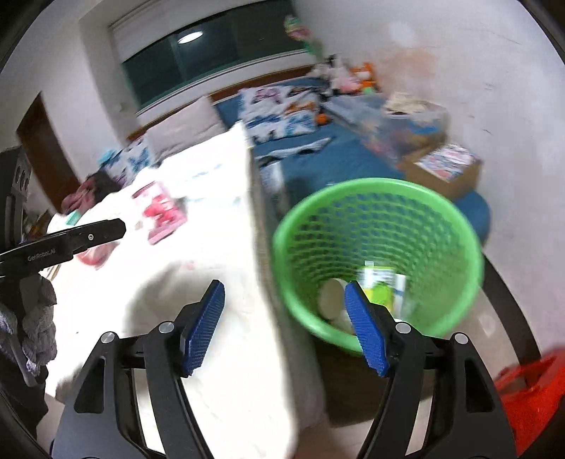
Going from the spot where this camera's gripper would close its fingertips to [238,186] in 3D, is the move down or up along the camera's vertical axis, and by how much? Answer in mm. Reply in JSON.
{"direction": "up", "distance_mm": 104}

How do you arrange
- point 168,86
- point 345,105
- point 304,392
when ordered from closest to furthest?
1. point 304,392
2. point 345,105
3. point 168,86

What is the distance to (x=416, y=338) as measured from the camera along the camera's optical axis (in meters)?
0.064

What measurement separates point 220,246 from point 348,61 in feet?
5.304

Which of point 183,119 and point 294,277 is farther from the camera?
point 183,119

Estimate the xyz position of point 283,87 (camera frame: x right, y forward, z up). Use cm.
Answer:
(-0.7, 136.1, 103.4)

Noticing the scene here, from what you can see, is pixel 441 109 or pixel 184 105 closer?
pixel 441 109

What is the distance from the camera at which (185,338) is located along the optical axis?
69 mm

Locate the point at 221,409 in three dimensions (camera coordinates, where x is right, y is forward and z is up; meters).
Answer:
(-0.049, 0.120, -0.142)

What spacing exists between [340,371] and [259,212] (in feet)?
1.070

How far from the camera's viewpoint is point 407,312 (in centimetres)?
30.8

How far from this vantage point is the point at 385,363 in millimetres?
60

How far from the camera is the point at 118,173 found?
1.443 metres

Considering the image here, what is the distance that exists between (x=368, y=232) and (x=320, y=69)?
4.987 feet

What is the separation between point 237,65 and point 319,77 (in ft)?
3.450

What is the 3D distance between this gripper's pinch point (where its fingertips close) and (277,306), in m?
0.078

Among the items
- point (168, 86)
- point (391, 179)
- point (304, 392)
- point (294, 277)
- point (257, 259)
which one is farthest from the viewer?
point (168, 86)

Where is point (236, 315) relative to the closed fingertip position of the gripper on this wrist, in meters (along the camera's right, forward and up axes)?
(-0.045, 0.055, -0.044)

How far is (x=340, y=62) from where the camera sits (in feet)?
3.755

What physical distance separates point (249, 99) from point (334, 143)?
0.754 metres

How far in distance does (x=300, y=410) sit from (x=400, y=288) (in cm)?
28.3

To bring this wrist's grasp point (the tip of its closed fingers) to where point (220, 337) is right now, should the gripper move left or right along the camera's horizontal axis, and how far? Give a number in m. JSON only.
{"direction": "left", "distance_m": 0.058}

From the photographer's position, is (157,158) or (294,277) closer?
(294,277)

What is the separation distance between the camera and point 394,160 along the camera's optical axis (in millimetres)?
767

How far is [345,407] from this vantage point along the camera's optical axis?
0.919ft

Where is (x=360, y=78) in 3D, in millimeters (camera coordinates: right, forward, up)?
(466, 1048, 917)

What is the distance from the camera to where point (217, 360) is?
155 millimetres
